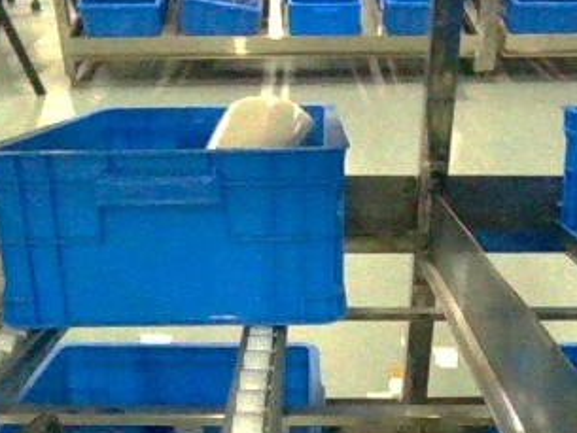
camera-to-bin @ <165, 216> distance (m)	0.663
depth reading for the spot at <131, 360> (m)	1.267
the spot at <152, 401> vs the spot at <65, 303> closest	spot at <65, 303>
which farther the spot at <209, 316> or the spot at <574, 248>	spot at <574, 248>
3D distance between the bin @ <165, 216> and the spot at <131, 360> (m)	0.667
